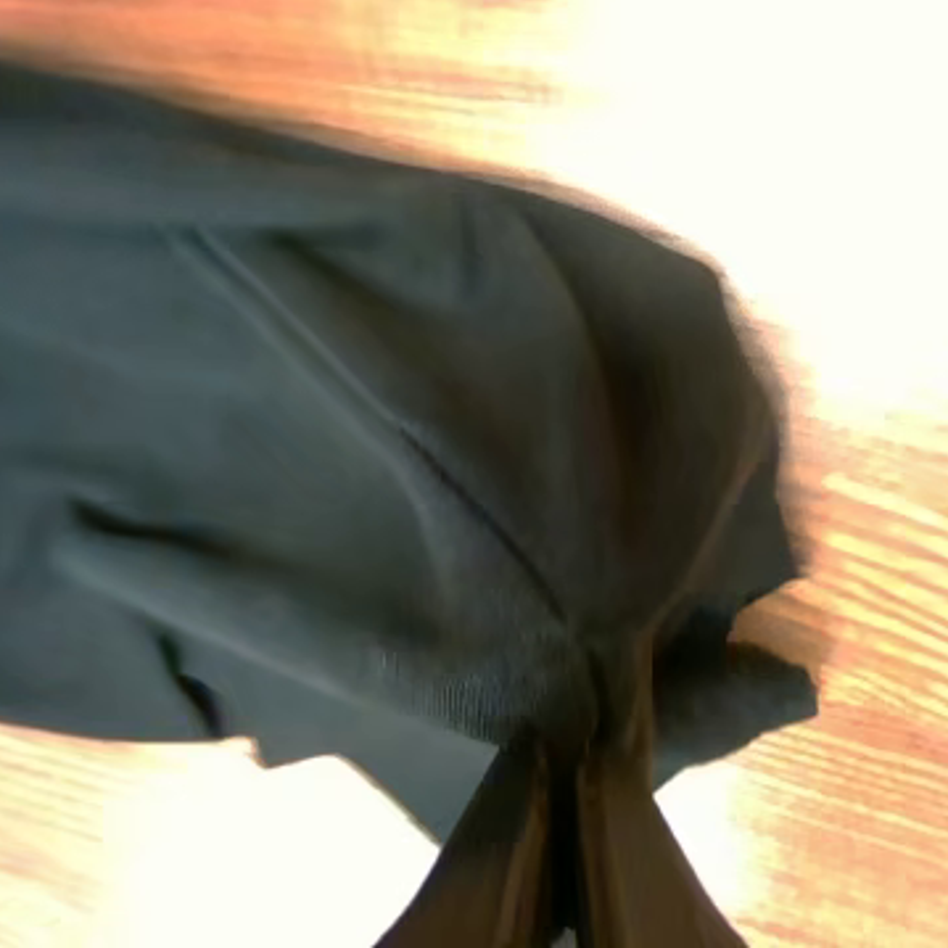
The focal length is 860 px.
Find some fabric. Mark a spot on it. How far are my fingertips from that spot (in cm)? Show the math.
Where the fingertips would meet: pixel (558, 783), depth ≈ 9.5 cm
Fabric: pixel (254, 437), depth ≈ 31.5 cm
Ahead = object depth − fingertip depth = 31.5 − 9.5 = 22.0 cm
Right of the fingertips ≈ -11.2 cm
Down from the fingertips ≈ -4.7 cm
Distance = √(ahead² + right² + down²) = √(22.0² + (-11.2)² + (-4.7)²) = 25.1 cm
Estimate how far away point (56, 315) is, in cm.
31.8
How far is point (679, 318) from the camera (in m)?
0.281
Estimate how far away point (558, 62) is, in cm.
28.1
